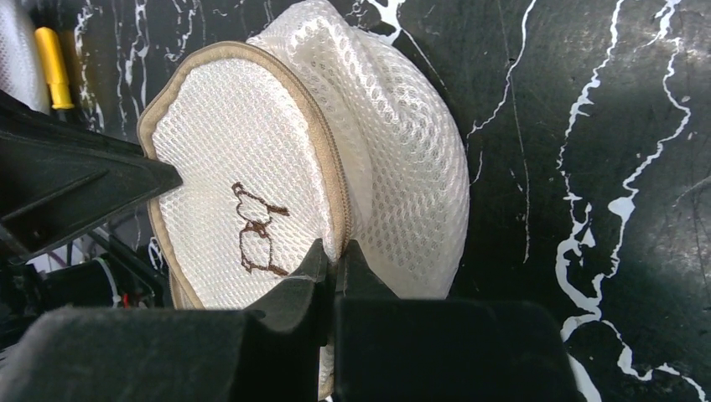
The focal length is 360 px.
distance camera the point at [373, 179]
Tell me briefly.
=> Maybe 0.137 m.
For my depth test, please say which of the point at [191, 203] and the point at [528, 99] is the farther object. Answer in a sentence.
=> The point at [191, 203] sits farther back.
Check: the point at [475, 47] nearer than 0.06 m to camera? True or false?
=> False.
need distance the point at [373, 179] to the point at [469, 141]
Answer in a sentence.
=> I get 0.045 m.
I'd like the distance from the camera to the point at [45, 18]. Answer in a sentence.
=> The camera is 0.398 m from the point at [45, 18].
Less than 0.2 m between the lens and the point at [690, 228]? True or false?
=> True.
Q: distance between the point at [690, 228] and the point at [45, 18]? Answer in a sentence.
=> My estimate is 0.573 m.
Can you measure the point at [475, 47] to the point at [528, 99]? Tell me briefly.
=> Around 0.029 m.
